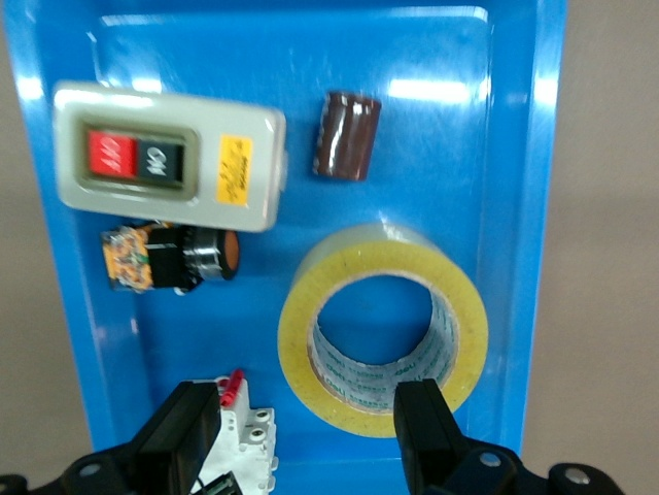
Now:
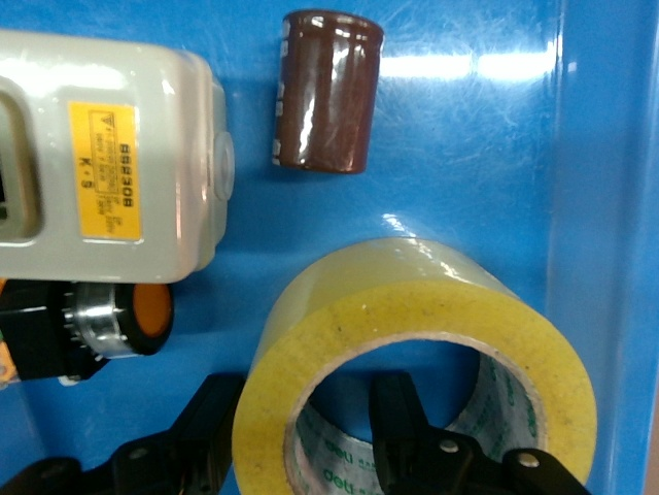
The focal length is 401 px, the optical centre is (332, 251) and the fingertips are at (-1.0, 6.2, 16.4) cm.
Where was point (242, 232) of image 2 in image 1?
[287, 212]
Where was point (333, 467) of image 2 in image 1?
[332, 365]
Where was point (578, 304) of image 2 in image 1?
[494, 275]
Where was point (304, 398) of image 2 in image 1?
[322, 304]
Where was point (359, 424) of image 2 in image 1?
[351, 348]
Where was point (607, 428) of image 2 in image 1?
[504, 354]
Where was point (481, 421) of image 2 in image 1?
[429, 346]
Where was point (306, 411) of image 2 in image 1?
[318, 326]
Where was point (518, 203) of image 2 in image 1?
[460, 207]
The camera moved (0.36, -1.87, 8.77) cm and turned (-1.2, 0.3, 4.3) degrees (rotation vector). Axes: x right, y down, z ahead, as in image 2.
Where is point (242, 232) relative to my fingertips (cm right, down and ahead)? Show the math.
Match in image 1: (287, 212)
Lens distortion: small
With the camera's turn undone = (287, 212) rotated by (1.2, -0.3, -4.3) degrees = (282, 207)
Disparity in x = 282 - 242 = 40 px
Pixels from centre = 282 - 332 = -50 px
Depth = (focal length * move right - pixels from centre * move ahead) / disparity = (401 * 0.36 - (-50) * 8.77) / 40 = (144.36 - (-438.5)) / 40 = 582.86 / 40 = 14.6 cm
Right of the camera = (x - centre x) * depth / focal length = (242 - 332) * 14.6 / 401 = -3.3 cm
Down from the camera = (y - centre y) * depth / focal length = (232 - 251) * 14.6 / 401 = -0.7 cm
Offset = (right, down, depth) - fingertips = (-3.3, -0.7, 14.6) - (-1.0, 6.2, 16.4) = (-2.3, -6.9, -1.8) cm
Would the fingertips close on that exact spot? no
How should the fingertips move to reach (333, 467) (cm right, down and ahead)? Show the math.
Match in image 1: (332, 365)
Lens distortion: small
With the camera's turn undone = (332, 365) rotated by (1.2, -0.3, -4.3) degrees = (338, 356)
Disparity in y = 356 - 467 = -111 px
Pixels from centre = 356 - 251 = 105 px
Depth = (focal length * move down - pixels from centre * move ahead) / disparity = (401 * (-1.87) - 105 * 8.77) / (-111) = (-749.87 - 920.85) / (-111) = -1670.72 / (-111) = 15.1 cm
Right of the camera = (x - centre x) * depth / focal length = (333 - 332) * 15.1 / 401 = 0.0 cm
Down from the camera = (y - centre y) * depth / focal length = (467 - 251) * 15.1 / 401 = 8.1 cm
Offset = (right, down, depth) - fingertips = (0.0, 8.1, 15.1) - (-1.0, 6.2, 16.4) = (1.0, 1.9, -1.3) cm
Would the fingertips close on that exact spot? no
